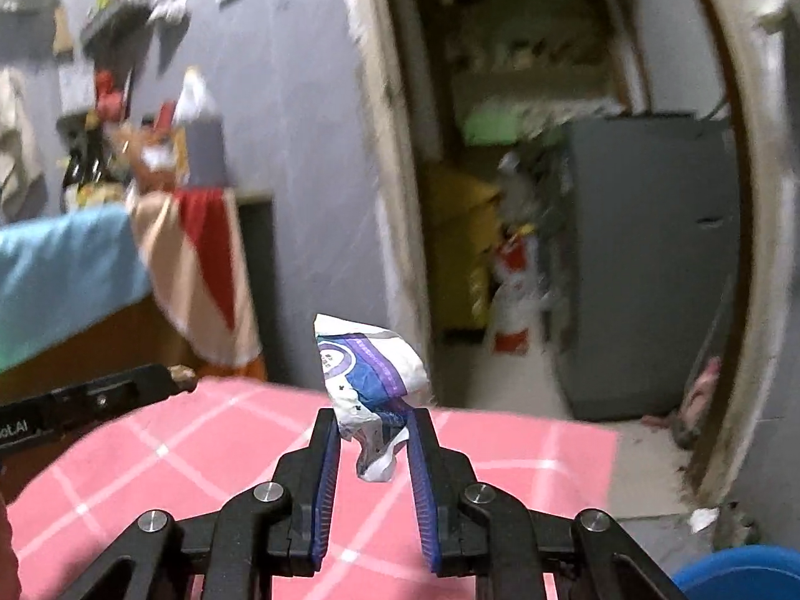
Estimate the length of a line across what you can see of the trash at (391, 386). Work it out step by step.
Actual size ≈ 3.2 cm
Opposite edges: (332, 404), (426, 376)
Size in pixels = √((426 − 332)² + (404 − 376)²) = 98 px
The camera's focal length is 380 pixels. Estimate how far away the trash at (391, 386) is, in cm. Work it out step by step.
Depth = focal length × actual size ÷ size in pixels = 380 × 3.2 ÷ 98 = 12.4 cm
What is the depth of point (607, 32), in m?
1.114
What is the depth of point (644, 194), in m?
0.715
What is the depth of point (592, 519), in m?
0.063
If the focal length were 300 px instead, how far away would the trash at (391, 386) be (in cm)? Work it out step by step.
Depth = focal length × actual size ÷ size in pixels = 300 × 3.2 ÷ 98 = 9.8 cm
